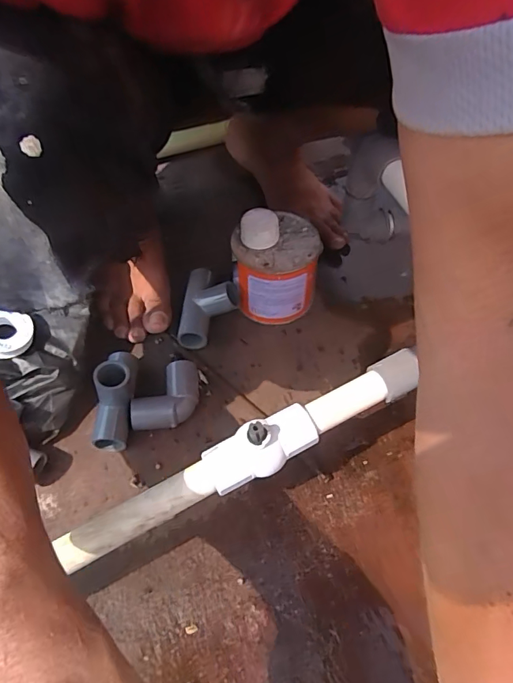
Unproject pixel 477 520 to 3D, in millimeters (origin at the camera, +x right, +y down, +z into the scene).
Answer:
(71, 57, 146)

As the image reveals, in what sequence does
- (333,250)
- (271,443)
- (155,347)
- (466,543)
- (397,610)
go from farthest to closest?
(333,250), (155,347), (397,610), (271,443), (466,543)

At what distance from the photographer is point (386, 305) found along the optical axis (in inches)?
22.95

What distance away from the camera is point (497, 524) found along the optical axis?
0.459 ft

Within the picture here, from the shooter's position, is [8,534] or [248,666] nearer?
[8,534]

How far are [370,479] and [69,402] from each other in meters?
0.313

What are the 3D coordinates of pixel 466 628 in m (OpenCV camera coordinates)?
(0.069, 0.094, 0.150)

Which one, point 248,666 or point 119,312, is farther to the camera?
point 119,312

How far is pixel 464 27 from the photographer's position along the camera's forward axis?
0.355 feet

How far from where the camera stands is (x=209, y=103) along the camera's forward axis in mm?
394

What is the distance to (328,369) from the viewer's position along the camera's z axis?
20.29 inches

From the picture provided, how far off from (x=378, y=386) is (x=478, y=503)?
232 millimetres

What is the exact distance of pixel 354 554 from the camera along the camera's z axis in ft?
1.333

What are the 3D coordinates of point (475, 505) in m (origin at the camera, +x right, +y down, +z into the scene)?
(0.070, 0.053, 0.147)

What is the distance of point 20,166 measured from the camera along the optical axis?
0.181 m

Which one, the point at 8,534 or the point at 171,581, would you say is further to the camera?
the point at 171,581

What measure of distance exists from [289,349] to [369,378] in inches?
6.57

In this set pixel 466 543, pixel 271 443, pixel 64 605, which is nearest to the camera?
pixel 466 543

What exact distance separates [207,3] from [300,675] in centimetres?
46.2

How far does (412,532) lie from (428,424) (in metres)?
0.297

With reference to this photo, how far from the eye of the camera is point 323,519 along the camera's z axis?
423 millimetres

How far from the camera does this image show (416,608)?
1.247 ft
